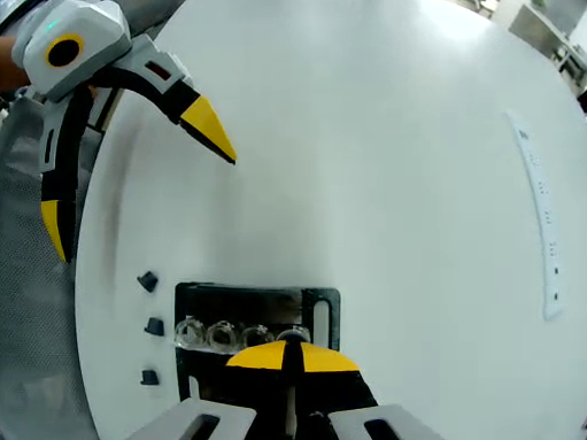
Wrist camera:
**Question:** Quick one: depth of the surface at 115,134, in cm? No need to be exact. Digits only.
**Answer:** 24

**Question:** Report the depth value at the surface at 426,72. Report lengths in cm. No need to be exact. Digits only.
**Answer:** 25

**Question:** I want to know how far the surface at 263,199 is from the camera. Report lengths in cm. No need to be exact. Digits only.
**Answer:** 21

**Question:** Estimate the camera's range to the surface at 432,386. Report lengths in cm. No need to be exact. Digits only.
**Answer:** 16

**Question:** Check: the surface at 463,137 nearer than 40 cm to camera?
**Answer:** Yes.

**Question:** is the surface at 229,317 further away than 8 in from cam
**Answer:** No.

